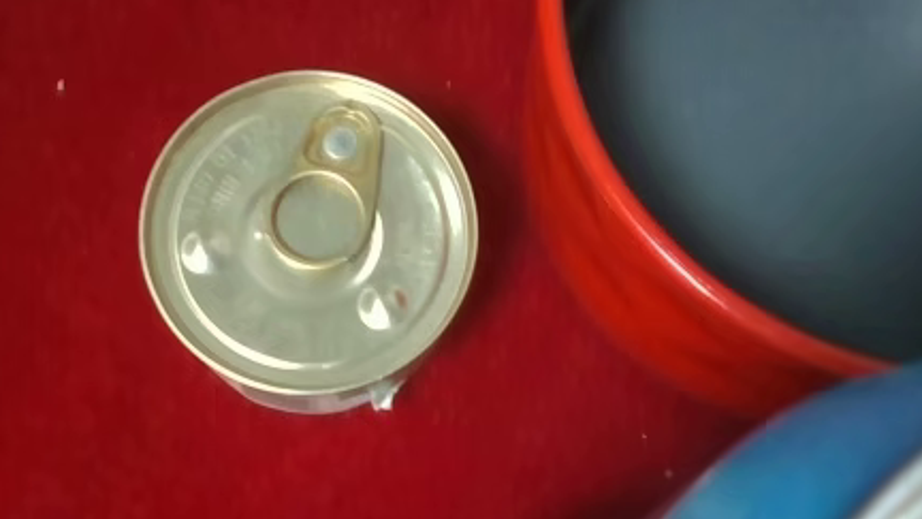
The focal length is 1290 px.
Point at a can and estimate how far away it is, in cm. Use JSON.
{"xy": [310, 233], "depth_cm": 25.6}
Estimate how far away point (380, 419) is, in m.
0.279
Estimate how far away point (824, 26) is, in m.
0.293
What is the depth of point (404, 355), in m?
0.251
